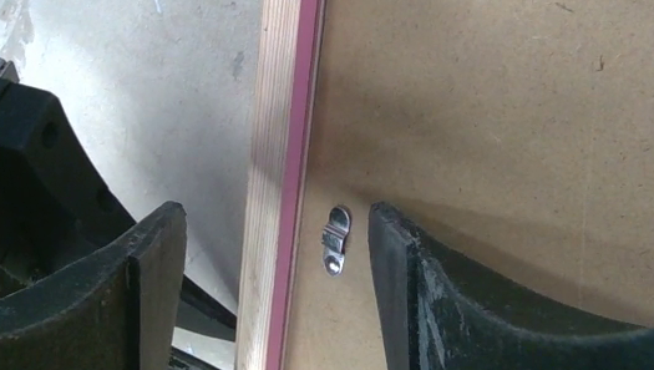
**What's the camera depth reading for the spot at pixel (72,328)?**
I'd say 68 millimeters.

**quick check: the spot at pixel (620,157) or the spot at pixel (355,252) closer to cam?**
The spot at pixel (620,157) is nearer the lens.

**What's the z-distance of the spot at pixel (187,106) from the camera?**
214 millimeters or so.

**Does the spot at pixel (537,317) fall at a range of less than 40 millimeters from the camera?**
no

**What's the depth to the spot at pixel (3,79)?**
Depth: 146 millimeters.

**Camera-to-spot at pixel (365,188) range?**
Maybe 163 millimeters.

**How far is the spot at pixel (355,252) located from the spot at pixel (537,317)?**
Somewhere around 98 millimeters.

